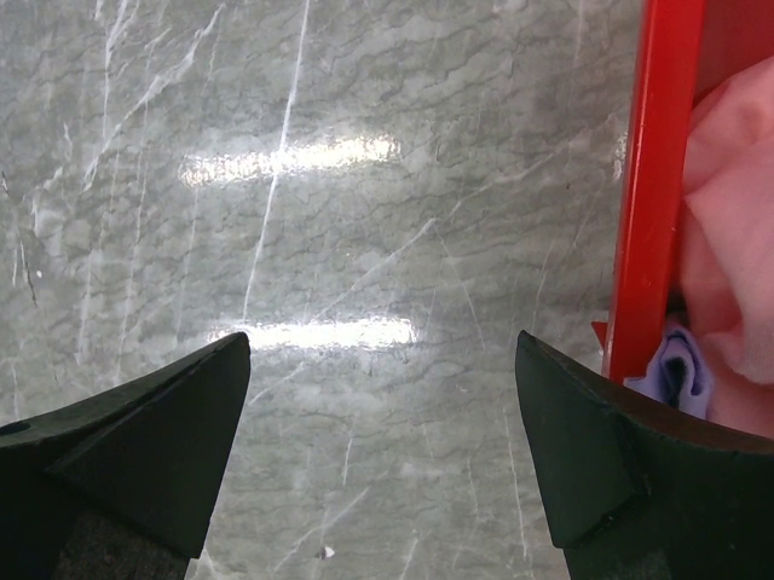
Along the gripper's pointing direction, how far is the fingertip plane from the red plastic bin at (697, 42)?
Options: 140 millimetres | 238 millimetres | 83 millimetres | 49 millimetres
49 millimetres
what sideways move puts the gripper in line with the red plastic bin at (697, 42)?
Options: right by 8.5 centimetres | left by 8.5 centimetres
right by 8.5 centimetres
